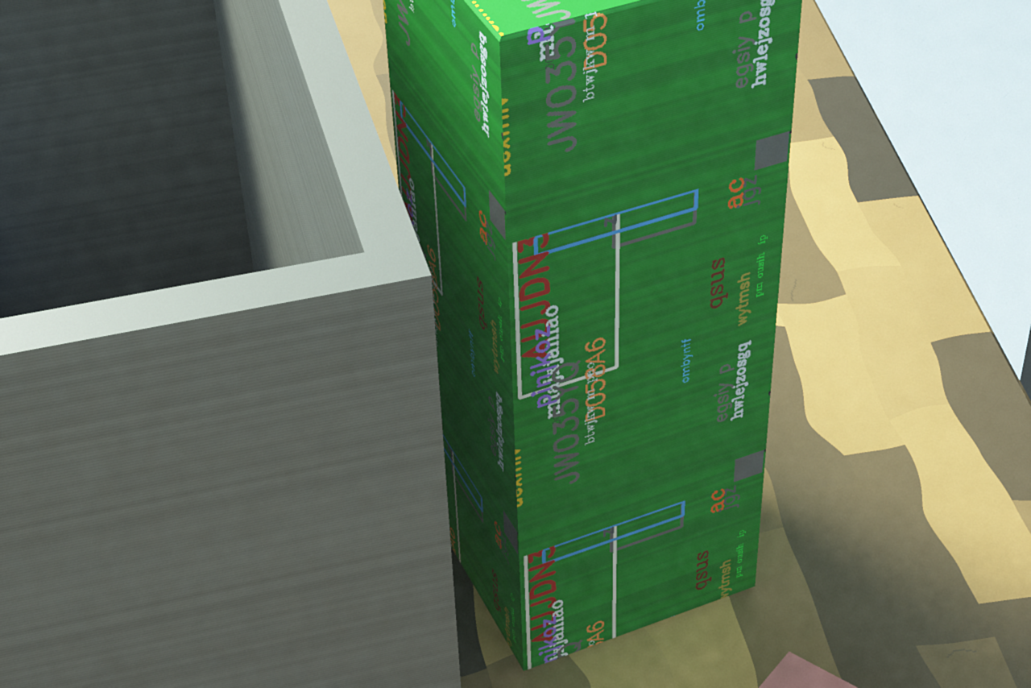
Seen from the camera, the spot at pixel (675, 446) lies at a depth of 49 cm.
Measured point to point, the spot at pixel (32, 20) and the spot at pixel (774, 142) are 25 cm apart.
The distance from the camera to the spot at pixel (774, 142) is 44 cm.
The depth of the spot at pixel (757, 2) is 42 cm.
Between the spot at pixel (635, 202) and the spot at pixel (769, 457), the object deeper in the scene is the spot at pixel (769, 457).
The depth at the spot at pixel (974, 220) is 195 cm.
From the lens, the spot at pixel (32, 20) is about 58 cm away.
Going straight from the spot at pixel (757, 2) to the spot at pixel (675, 446) covers 13 cm.
